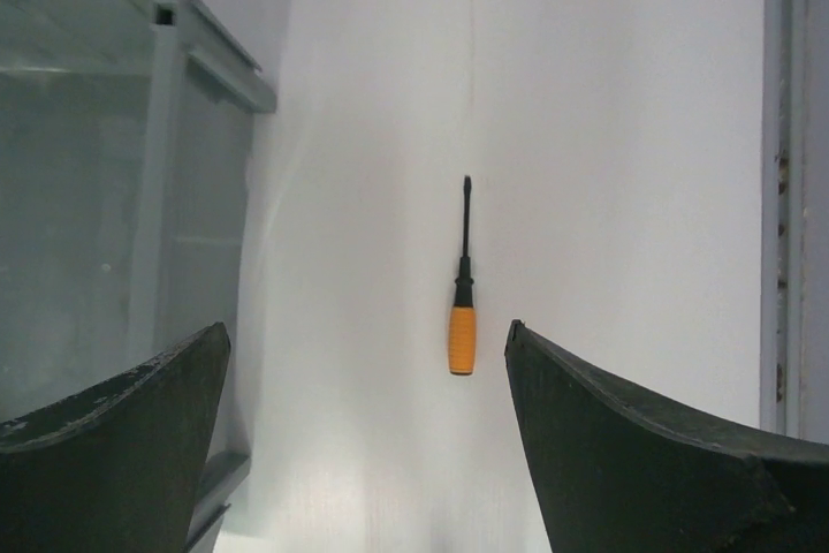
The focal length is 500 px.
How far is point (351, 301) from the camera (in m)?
0.427
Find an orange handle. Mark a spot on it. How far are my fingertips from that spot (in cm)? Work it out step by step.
Where the fingertips would meet: at (366, 333), depth ≈ 14.9 cm
Orange handle: at (463, 313), depth ≈ 39.8 cm
Forward = object depth − fingertip depth = 39.8 − 14.9 = 24.9 cm
Right of the fingertips ≈ 7.5 cm
Down from the fingertips ≈ 1.3 cm
Distance = √(forward² + right² + down²) = √(24.9² + 7.5² + 1.3²) = 26.0 cm
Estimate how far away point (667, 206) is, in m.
0.391
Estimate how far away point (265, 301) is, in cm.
43.6
